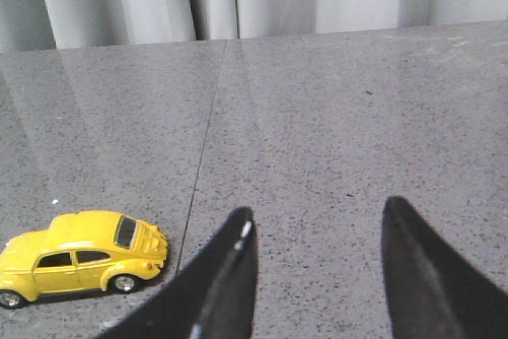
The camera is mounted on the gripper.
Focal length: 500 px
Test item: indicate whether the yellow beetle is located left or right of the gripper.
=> Left
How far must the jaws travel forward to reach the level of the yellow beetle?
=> Around 15.6 centimeters
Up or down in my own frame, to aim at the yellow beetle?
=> Down
